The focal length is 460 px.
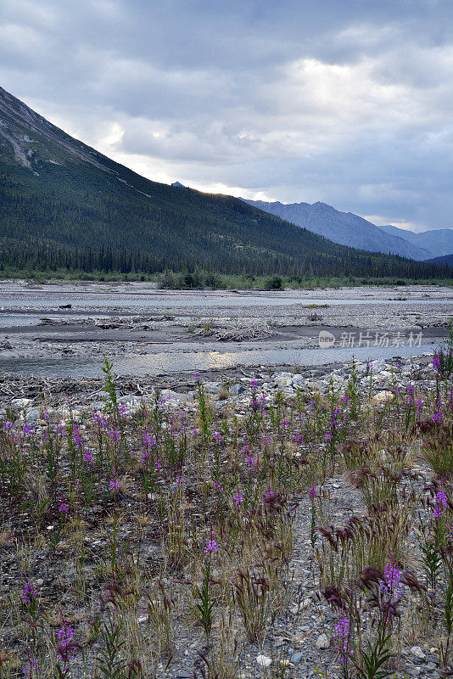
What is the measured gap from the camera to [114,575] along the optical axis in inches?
141

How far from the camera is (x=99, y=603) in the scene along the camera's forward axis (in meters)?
3.42

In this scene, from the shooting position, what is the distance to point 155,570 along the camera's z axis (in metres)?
3.73

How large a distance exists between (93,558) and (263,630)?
180 centimetres

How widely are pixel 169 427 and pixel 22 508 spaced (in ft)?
10.9

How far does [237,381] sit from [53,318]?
62.2 feet

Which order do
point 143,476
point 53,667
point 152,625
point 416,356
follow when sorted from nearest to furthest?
point 53,667, point 152,625, point 143,476, point 416,356

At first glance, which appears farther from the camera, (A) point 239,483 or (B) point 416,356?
(B) point 416,356

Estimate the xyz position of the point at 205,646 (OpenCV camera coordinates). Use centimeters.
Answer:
(-13, 191, 285)

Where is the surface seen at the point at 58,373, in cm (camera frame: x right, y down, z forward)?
(-517, 103, 1409)

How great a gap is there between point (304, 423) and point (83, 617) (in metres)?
5.43

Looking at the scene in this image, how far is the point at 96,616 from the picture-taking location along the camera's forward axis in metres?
2.99

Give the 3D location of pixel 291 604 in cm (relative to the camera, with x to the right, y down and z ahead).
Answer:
(46, 188, 323)

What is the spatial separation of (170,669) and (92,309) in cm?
3354

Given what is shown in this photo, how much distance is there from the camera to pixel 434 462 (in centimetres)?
552

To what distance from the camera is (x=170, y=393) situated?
36.1 feet

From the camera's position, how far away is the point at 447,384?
901 cm

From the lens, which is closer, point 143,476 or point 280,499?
point 280,499

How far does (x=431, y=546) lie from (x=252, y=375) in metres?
10.7

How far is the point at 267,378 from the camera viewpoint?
41.9 feet

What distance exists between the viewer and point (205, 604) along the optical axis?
9.05ft

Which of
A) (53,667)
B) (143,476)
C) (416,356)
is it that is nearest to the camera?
(53,667)
